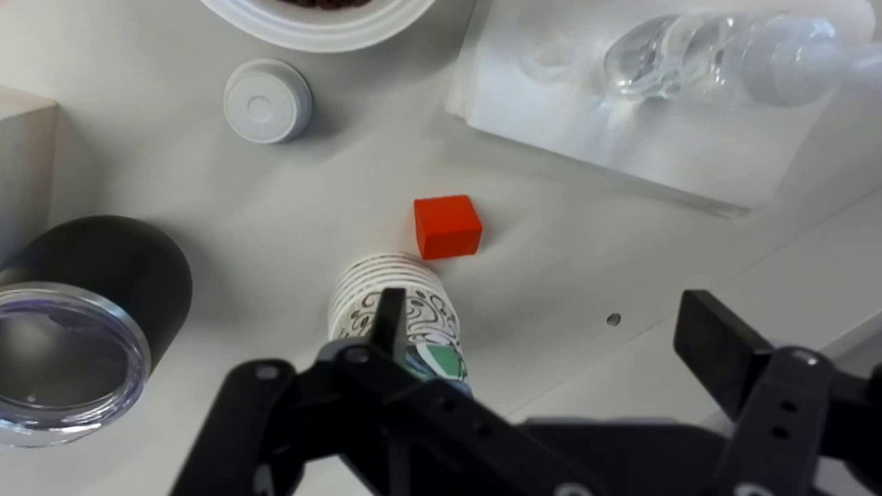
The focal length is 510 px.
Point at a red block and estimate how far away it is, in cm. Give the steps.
Position in the image: (448, 222)
Endpoints: (416, 230), (481, 223)
Apparent size = sqrt((481 - 416)^2 + (230 - 223)^2) = 65 px
Actual size: about 4.4 cm
Distance = focal length * actual size / apparent size = 510 * 4.4 / 65 = 34.5 cm
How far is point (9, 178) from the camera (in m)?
0.254
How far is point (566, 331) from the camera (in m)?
0.442
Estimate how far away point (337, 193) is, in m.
0.345
